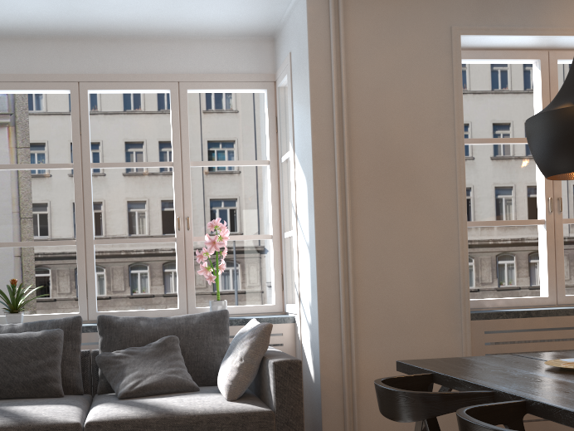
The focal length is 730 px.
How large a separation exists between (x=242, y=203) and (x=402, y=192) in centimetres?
5410

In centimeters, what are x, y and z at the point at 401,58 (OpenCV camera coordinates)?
(68, -93, 456)

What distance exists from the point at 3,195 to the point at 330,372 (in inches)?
2285

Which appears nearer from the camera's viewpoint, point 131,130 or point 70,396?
point 70,396

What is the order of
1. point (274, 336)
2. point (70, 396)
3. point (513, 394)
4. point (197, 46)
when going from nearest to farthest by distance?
point (513, 394) → point (70, 396) → point (274, 336) → point (197, 46)

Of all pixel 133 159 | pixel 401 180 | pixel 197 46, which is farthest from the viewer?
pixel 133 159

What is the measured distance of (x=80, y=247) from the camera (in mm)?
4975

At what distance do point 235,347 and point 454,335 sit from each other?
1.38 metres

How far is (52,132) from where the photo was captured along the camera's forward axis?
59226 mm

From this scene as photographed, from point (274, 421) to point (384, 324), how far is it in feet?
3.50

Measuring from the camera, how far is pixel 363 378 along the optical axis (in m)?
4.33

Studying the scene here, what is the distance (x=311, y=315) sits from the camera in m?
4.47

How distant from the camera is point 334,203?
14.4ft

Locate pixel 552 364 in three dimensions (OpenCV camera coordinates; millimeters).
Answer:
(1026, 578, 2884)

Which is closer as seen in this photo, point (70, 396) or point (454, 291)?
point (70, 396)

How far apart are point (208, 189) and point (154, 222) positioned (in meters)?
5.06

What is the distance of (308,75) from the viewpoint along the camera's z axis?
4.44 meters

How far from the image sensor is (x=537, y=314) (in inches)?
181

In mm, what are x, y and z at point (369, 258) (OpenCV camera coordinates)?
(489, 259, 4406)

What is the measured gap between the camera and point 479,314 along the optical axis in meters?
4.51

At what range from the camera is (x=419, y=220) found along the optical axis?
4493 millimetres

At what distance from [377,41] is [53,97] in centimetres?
5882

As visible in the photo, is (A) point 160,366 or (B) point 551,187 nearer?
(A) point 160,366
